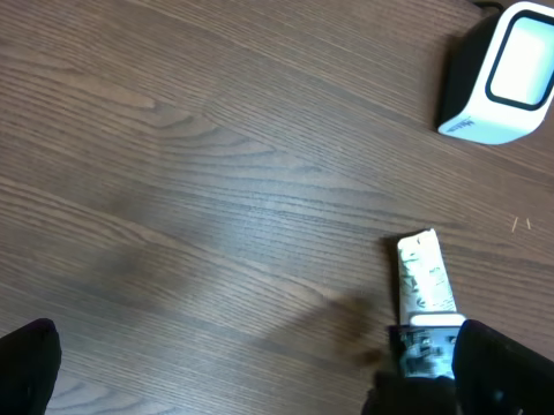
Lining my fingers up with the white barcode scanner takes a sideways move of 25.4 cm right.
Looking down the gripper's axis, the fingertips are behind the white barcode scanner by 31.8 cm.
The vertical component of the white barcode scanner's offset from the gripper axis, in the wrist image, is 4.6 cm up.
